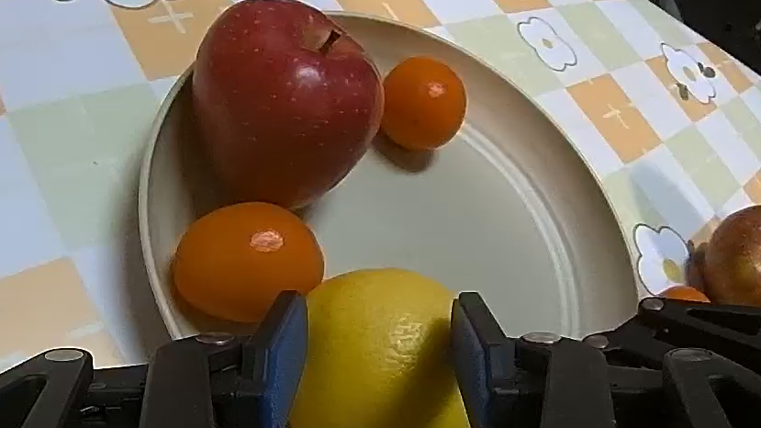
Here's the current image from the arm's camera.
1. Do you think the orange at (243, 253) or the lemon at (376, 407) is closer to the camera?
The lemon
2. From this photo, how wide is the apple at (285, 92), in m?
0.060 metres
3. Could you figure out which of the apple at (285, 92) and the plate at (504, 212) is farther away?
The plate
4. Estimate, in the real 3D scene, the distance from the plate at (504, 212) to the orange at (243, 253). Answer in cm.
13.7 centimetres
